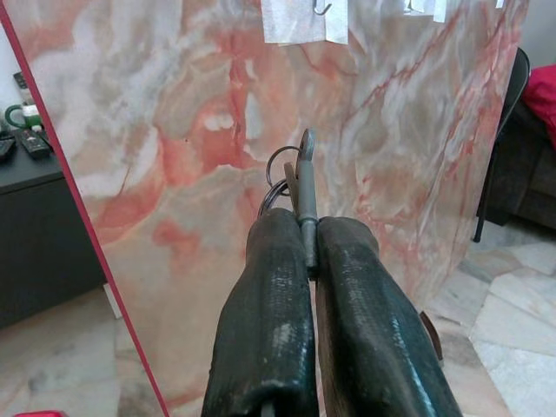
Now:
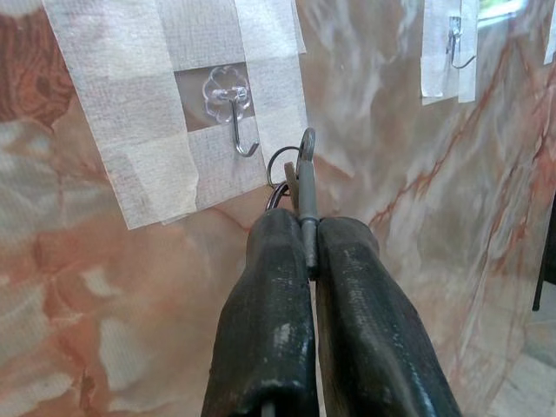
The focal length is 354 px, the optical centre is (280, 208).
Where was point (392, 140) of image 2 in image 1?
[390, 35]
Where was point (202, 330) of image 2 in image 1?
[285, 123]
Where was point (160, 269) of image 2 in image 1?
[273, 74]
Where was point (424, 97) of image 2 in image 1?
[412, 9]
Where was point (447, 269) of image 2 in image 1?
[416, 152]
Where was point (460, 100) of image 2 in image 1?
[434, 19]
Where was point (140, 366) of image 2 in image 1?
[257, 132]
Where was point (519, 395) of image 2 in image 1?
[458, 300]
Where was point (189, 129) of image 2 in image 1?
out of view
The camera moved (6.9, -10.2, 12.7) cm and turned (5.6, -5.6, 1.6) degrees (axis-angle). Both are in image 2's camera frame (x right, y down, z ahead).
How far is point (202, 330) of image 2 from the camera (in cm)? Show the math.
Match in image 1: (285, 123)
Lens distortion: small
Without the rotation = (285, 123) rotated by (-5.6, 5.6, -1.6) degrees = (317, 158)
Disparity in y = 158 - 330 = -172 px
Pixels from centre = 158 - 208 = -50 px
Depth = (focal length * move down - pixels from centre * move ahead) / disparity = (354 * (-10.2) - (-50) * 12.7) / (-172) = (-3610.8 - (-635)) / (-172) = -2975.8 / (-172) = 17.3 cm
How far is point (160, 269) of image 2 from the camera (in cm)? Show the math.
Match in image 1: (273, 74)
Lens distortion: small
Without the rotation = (273, 74) rotated by (-5.6, 5.6, -1.6) degrees = (304, 112)
Disparity in y = 112 - 269 = -157 px
Pixels from centre = 112 - 208 = -96 px
Depth = (focal length * move down - pixels from centre * move ahead) / disparity = (354 * (-10.2) - (-96) * 12.7) / (-157) = (-3610.8 - (-1219.2)) / (-157) = -2391.6 / (-157) = 15.2 cm
